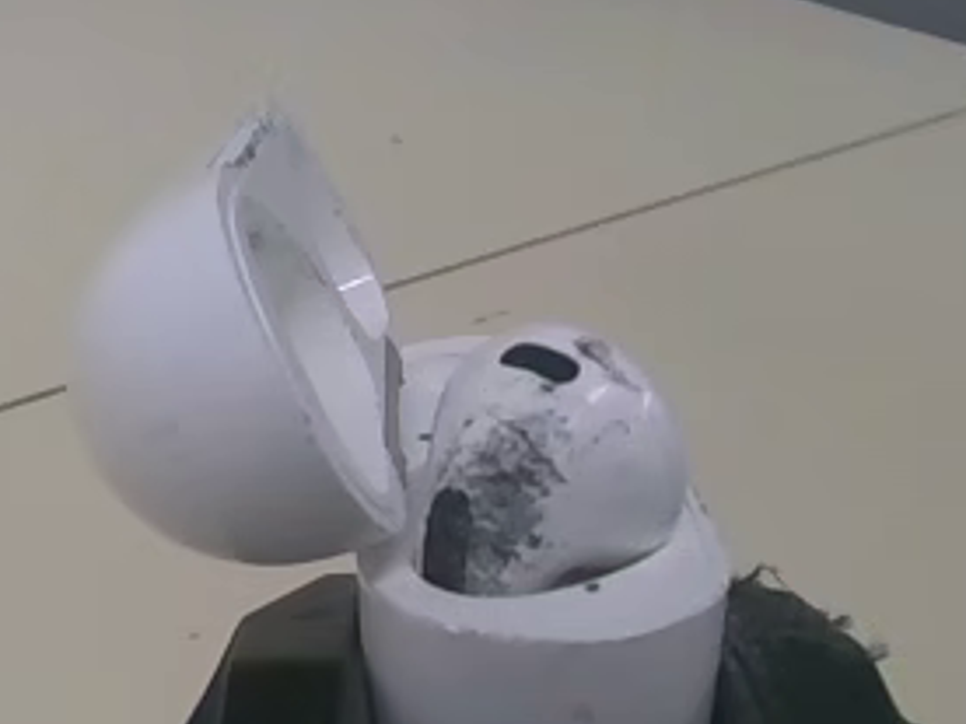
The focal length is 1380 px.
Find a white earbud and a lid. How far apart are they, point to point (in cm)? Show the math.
White earbud: pixel (554, 477), depth ≈ 7.0 cm
Lid: pixel (236, 382), depth ≈ 6.6 cm
Gap in the image plane ≈ 1.6 cm
Depth gap = 7.0 − 6.6 = 0.4 cm
Distance = √(gap in the image plane² + depth gap²) = √(1.6² + 0.4²) = 1.6 cm
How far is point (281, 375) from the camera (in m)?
0.07
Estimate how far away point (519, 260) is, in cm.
33.6
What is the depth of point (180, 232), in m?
0.07
